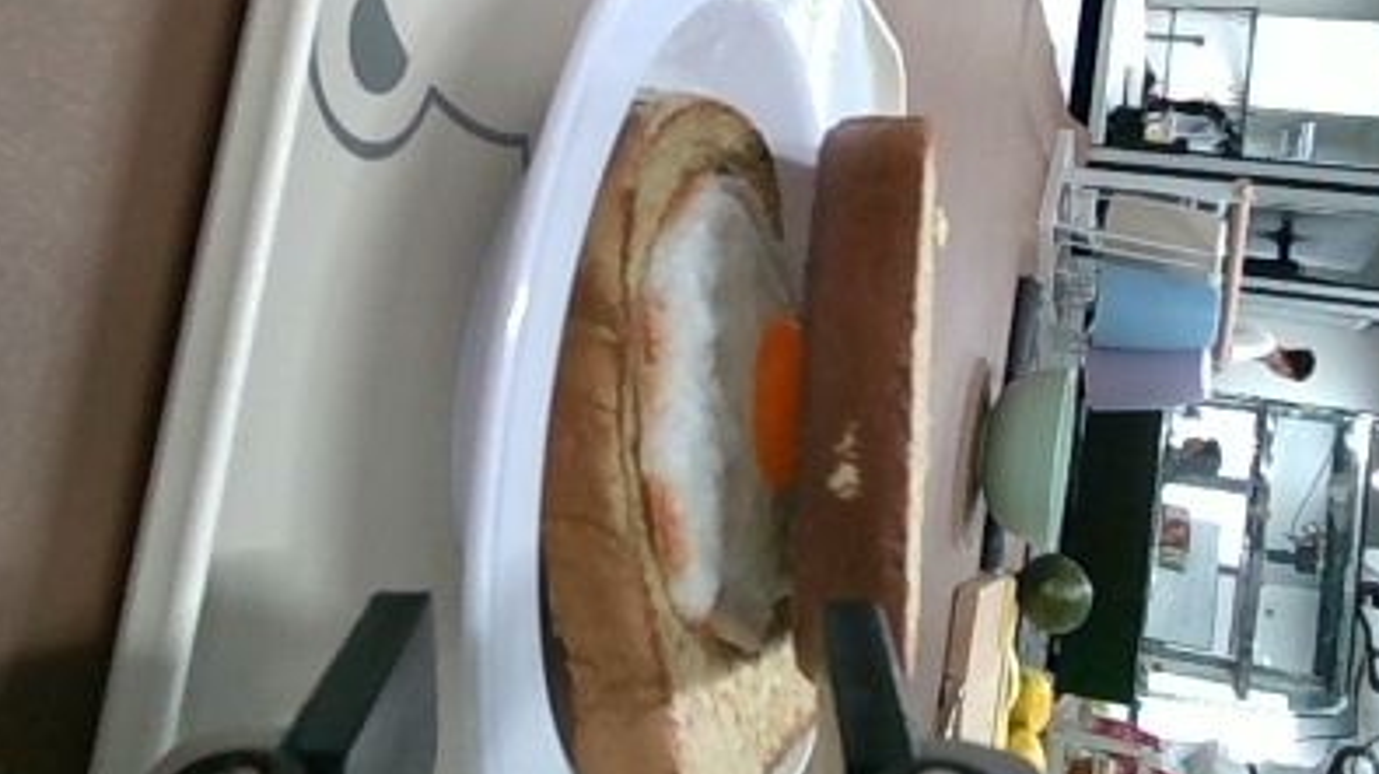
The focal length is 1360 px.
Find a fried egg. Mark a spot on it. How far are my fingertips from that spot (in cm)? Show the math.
Where the fingertips would meet: pixel (625, 717), depth ≈ 16.4 cm
Fried egg: pixel (715, 401), depth ≈ 24.4 cm
Ahead = object depth - fingertip depth = 24.4 - 16.4 = 8.0 cm
Right of the fingertips ≈ 1.1 cm
Down from the fingertips ≈ -2.7 cm
Total distance = √(ahead² + right² + down²) = √(8.0² + 1.1² + (-2.7)²) = 8.5 cm
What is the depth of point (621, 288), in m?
0.23
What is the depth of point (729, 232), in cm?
25.8
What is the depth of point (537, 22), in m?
0.25
